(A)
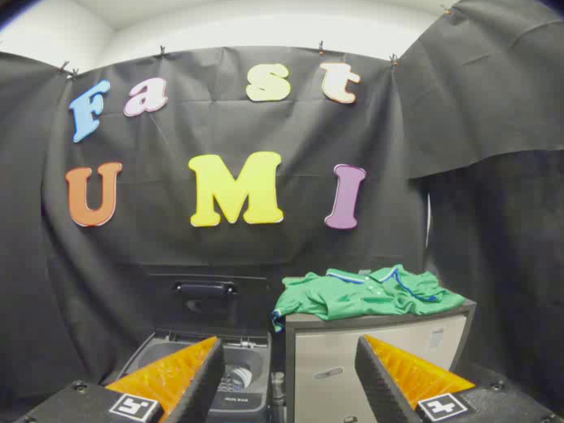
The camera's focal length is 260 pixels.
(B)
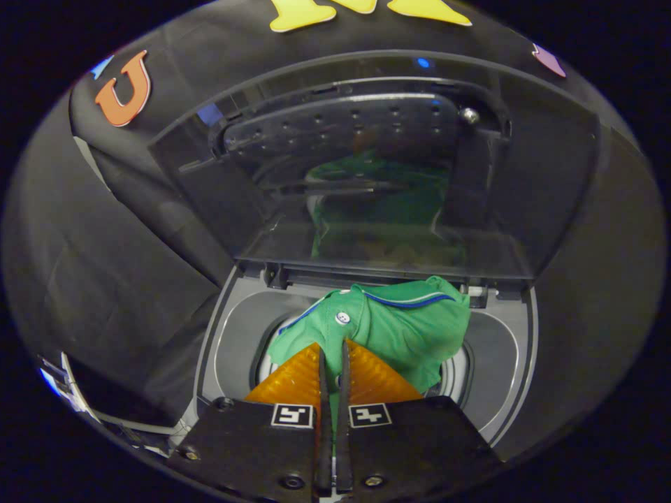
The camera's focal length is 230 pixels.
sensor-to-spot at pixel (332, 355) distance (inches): 4.7
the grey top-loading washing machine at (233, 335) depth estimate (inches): 9.0
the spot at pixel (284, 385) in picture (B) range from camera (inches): 3.3
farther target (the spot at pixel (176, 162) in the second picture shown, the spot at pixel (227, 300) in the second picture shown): spot at pixel (227, 300) in the second picture shown
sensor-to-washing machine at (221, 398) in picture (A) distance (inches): 16.3
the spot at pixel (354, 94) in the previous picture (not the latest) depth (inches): 43.5
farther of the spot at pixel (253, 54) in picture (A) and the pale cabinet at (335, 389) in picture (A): spot at pixel (253, 54) in picture (A)
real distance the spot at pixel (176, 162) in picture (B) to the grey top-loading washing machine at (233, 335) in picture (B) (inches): 9.0
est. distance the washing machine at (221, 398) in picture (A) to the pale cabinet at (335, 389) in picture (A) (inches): 9.9
